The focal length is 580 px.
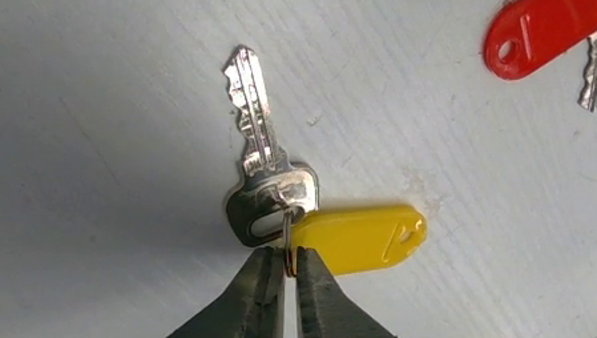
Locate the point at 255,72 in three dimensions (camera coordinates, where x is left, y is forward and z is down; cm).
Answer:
(1.0, 13.1, -2.2)

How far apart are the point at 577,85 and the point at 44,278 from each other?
0.529 ft

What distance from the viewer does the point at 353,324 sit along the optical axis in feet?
0.298

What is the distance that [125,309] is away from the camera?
14.9 centimetres

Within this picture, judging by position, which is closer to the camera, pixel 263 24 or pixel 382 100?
pixel 263 24

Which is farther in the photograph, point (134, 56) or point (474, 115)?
point (474, 115)

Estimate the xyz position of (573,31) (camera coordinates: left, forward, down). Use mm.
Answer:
(-75, 159, -38)

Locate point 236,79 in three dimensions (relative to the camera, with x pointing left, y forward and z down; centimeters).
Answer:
(1.4, 13.0, -2.0)

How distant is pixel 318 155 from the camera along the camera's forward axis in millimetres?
151

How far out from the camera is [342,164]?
0.155 m

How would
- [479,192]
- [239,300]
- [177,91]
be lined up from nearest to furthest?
[239,300] < [177,91] < [479,192]

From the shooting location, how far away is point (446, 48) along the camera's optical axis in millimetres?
151

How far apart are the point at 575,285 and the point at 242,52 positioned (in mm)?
185

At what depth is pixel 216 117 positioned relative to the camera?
0.133 metres

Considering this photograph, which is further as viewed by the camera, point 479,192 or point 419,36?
point 479,192

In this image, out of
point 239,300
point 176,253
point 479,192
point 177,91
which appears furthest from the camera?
point 479,192

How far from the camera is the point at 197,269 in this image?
0.501 ft

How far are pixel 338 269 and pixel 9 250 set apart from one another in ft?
0.285

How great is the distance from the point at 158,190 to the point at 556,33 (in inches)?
4.46

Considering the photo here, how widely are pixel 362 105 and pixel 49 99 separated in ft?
0.243

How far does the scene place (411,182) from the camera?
170 mm

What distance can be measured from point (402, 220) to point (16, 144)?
104 millimetres

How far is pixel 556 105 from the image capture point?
0.587 feet
